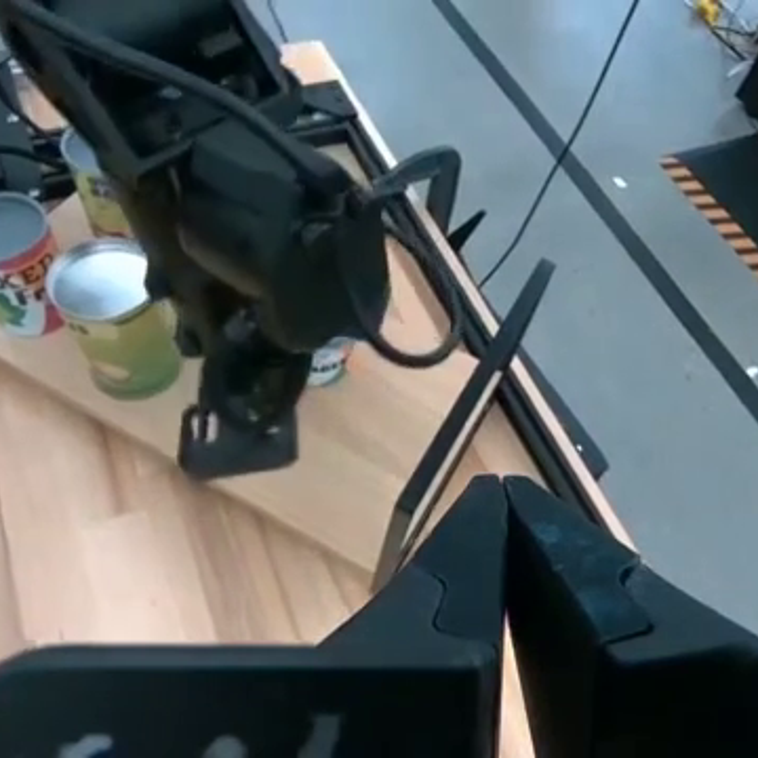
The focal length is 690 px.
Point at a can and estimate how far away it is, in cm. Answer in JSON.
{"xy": [114, 316], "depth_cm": 42.6}
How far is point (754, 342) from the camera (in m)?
1.87
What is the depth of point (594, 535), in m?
0.08
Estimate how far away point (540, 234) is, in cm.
198.5
